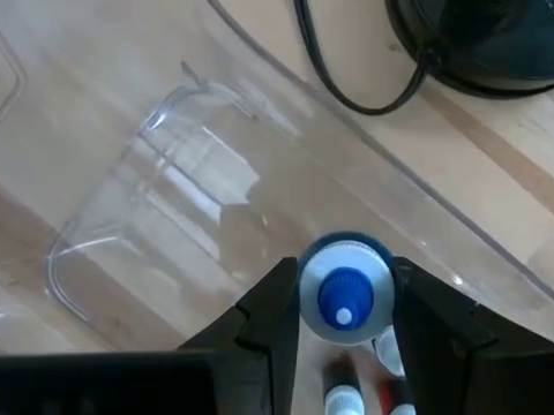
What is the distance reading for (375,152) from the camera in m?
0.191

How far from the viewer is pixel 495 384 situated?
5.0 centimetres

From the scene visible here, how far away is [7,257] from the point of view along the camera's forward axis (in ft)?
0.686

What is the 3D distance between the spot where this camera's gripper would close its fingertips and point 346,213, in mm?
89

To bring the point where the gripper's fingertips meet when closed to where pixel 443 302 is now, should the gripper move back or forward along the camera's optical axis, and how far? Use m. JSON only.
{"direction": "back", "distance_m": 0.035}

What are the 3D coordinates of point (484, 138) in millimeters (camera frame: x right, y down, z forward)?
(108, -36, 186)

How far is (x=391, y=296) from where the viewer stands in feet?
0.296

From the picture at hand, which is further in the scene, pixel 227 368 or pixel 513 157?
pixel 513 157

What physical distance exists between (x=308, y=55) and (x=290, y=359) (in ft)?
0.511

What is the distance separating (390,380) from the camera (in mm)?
198

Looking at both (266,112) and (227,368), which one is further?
(266,112)

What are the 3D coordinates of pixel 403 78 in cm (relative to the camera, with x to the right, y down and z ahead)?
(6.5, -6.6, 18.7)

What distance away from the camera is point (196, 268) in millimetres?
202

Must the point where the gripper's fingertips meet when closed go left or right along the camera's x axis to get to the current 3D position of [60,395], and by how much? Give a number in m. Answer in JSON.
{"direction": "left", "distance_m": 0.042}

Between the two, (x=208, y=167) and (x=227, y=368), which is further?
(x=208, y=167)

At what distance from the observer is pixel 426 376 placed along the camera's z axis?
0.243 feet

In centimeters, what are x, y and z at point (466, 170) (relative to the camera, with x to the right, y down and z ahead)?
(10.0, -2.0, 18.8)

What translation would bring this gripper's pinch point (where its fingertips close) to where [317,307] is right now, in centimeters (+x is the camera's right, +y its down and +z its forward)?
(-1.0, 0.7, -1.4)

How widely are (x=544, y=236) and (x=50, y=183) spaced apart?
0.863 ft

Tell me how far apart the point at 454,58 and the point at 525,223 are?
0.095m

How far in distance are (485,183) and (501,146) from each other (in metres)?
0.021

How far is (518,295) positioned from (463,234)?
0.046m

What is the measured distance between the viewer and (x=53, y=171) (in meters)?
0.204

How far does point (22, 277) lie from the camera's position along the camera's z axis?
0.686 feet
